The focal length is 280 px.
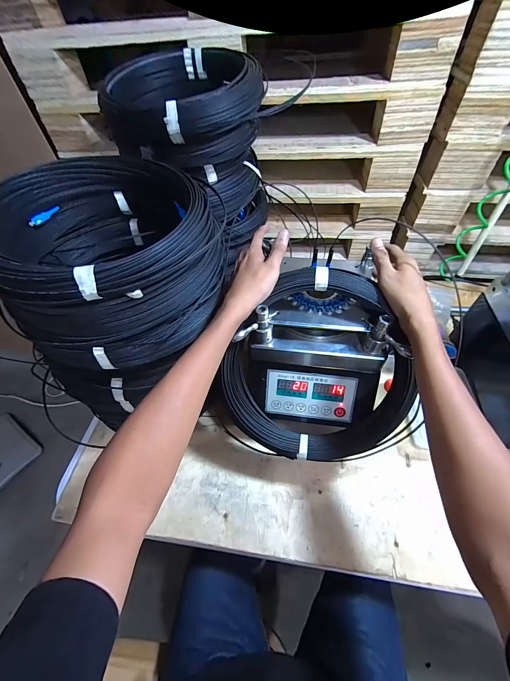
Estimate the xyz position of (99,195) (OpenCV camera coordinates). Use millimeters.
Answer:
(-263, -245, 467)

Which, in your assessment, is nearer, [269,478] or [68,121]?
[269,478]

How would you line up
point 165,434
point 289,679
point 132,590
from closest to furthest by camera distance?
1. point 165,434
2. point 289,679
3. point 132,590

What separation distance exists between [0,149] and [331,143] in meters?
1.172

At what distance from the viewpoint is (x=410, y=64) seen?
605 millimetres

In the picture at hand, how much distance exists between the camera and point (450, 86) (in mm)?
678

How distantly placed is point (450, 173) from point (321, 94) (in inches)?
15.47

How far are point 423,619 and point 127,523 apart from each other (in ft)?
4.255

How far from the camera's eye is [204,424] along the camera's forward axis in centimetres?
60.8

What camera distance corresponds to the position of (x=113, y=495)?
0.245m

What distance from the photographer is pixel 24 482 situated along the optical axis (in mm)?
1504

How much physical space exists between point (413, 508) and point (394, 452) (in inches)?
3.86

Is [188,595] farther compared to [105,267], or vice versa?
[188,595]

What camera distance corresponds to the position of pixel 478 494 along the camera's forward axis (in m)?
0.255

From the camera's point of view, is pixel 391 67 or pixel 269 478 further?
pixel 391 67

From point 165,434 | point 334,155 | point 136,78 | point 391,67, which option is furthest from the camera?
point 334,155

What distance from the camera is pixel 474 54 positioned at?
58.3 cm

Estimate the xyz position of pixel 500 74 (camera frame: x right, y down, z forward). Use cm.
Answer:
(52.0, -56.2, 58.5)

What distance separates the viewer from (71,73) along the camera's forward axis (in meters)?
0.718

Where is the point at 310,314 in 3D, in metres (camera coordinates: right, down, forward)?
(0.087, -0.041, 0.435)

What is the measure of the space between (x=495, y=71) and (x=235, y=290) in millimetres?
759

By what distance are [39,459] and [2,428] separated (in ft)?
0.848

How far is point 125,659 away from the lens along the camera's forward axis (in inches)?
18.96
